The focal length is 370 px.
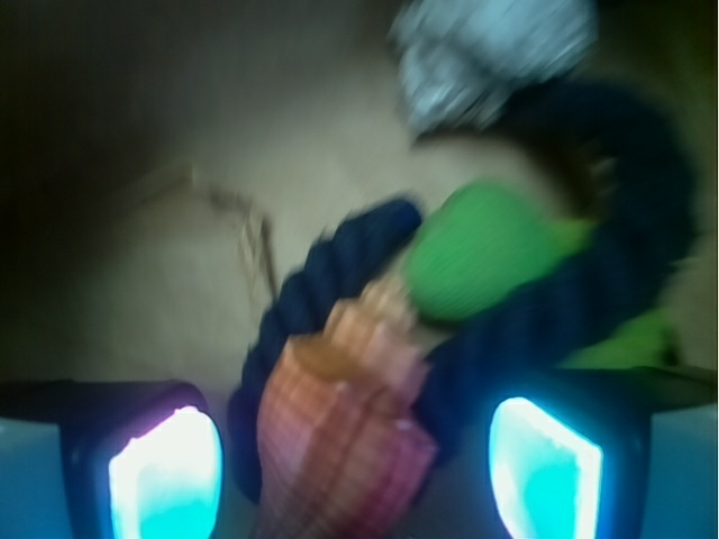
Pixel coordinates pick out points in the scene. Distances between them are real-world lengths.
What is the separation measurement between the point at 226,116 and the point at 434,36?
0.07 meters

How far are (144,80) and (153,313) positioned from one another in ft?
0.23

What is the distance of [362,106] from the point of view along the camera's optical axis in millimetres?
124

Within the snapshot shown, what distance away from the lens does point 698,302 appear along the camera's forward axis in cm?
10.6

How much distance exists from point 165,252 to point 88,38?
0.201 feet

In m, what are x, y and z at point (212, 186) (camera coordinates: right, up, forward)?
(-0.041, 0.028, 0.118)

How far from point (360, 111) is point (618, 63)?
93 mm

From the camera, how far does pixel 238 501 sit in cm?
9.7

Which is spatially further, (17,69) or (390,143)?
(390,143)

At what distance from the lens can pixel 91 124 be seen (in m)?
0.10

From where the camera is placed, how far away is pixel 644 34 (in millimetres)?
117

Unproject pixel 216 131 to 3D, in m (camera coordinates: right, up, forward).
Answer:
(-0.041, 0.046, 0.119)

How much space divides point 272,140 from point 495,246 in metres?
0.08

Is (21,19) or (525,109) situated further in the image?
(525,109)

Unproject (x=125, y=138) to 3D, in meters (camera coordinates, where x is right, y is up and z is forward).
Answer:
(-0.067, 0.042, 0.112)

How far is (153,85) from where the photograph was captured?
105 millimetres

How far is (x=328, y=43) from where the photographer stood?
115 millimetres

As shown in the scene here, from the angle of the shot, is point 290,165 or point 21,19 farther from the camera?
point 290,165

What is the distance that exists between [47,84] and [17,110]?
11 mm

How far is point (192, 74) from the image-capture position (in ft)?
0.35

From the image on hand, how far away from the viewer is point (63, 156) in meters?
0.11
